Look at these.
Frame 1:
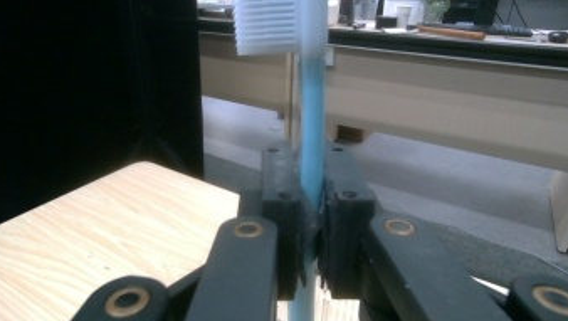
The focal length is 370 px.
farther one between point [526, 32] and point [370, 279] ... Point [526, 32]
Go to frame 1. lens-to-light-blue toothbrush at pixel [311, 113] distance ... 8 cm
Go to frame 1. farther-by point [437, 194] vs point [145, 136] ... 35 cm
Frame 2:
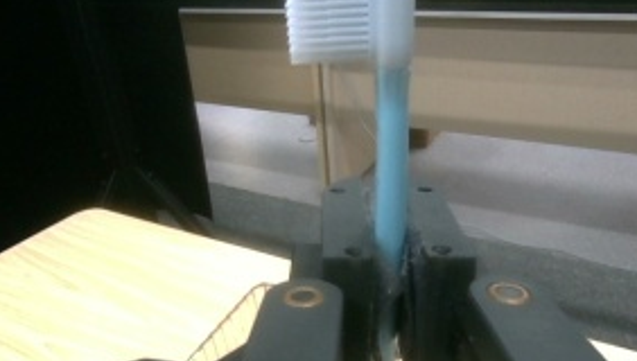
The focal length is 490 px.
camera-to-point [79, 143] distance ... 134 cm
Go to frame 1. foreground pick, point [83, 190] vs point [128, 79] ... Point [83, 190]
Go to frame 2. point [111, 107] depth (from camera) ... 133 cm
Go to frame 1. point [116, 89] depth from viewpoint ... 134 cm
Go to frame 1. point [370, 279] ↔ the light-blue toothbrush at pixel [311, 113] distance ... 4 cm
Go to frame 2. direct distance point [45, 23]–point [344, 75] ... 83 cm
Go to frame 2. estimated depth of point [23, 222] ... 124 cm
